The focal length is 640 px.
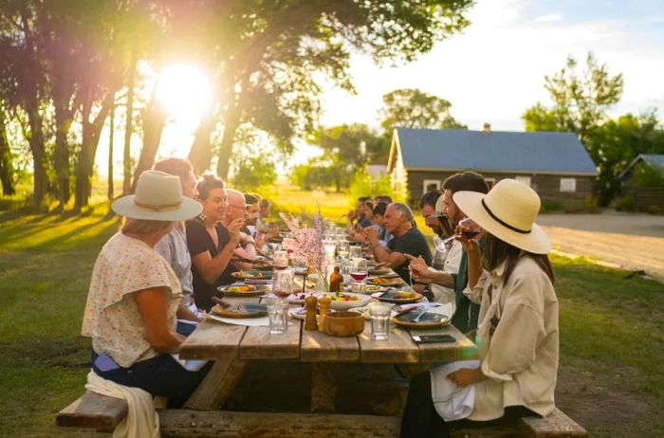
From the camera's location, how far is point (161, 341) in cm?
341

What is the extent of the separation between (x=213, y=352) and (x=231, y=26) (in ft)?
51.6

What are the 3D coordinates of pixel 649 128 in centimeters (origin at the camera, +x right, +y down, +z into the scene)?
(2826, -807, 5669)

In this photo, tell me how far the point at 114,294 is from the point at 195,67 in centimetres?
1617

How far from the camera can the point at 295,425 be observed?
138 inches

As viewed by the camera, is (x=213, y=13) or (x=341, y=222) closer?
(x=213, y=13)

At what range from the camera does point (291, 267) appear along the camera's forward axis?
6285 millimetres

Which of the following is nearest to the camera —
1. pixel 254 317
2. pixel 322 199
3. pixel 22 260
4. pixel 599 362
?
pixel 254 317

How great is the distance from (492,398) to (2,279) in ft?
32.8

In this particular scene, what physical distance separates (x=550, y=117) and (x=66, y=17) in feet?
166

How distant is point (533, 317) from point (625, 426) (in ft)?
8.60

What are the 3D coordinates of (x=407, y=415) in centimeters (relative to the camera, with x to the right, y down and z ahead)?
(40, 103, 334)

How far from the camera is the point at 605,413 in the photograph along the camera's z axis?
5.23 meters

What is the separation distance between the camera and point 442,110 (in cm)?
7856

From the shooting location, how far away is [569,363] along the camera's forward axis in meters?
6.56

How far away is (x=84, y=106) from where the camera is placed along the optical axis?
25.3m

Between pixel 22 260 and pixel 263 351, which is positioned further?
pixel 22 260

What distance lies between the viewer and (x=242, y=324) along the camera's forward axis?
369 cm

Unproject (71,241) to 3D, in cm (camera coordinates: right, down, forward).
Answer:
(-699, 60, 1709)

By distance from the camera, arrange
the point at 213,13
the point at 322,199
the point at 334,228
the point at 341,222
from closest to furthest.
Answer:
the point at 334,228 → the point at 213,13 → the point at 341,222 → the point at 322,199

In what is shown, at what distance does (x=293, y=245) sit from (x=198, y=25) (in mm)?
13909

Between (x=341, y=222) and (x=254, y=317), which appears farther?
(x=341, y=222)

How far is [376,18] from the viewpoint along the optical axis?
1806 centimetres
